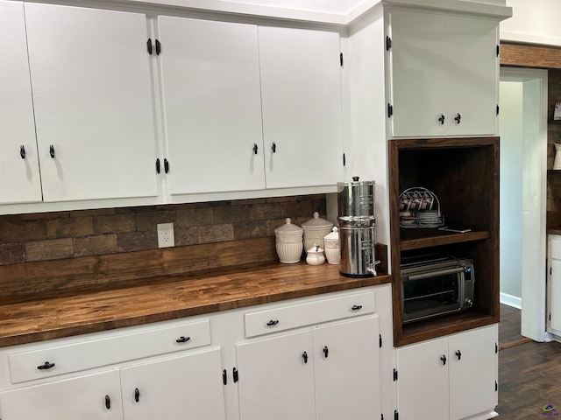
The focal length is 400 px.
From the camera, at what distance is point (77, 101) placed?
1.80m

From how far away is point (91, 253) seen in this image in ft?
6.97

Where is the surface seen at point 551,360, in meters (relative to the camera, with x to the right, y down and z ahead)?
(2.06, 1.14, 3.05)

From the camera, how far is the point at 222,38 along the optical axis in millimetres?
2010

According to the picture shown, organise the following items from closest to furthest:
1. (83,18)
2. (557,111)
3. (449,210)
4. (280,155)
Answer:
(83,18)
(280,155)
(449,210)
(557,111)

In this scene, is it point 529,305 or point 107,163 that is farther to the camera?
point 529,305

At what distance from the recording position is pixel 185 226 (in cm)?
229

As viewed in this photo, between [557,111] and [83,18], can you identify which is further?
[557,111]

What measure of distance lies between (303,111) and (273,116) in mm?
179

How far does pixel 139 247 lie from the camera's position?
2211mm

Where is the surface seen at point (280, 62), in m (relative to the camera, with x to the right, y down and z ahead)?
(0.00, -0.79, 2.13)

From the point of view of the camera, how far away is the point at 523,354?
315cm

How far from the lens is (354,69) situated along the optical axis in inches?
88.0

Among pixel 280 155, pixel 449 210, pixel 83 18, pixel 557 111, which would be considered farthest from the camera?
pixel 557 111

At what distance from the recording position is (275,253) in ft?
8.13

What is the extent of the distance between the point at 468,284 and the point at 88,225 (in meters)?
2.16

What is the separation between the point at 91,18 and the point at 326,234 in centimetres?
163

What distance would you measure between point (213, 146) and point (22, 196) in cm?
87

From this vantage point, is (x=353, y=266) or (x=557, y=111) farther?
(x=557, y=111)

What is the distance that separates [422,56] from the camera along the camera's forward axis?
81.1 inches

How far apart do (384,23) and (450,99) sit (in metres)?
0.54

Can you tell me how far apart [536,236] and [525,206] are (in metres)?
0.26

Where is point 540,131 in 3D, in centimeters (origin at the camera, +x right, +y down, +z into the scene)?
(207, -63, 320)
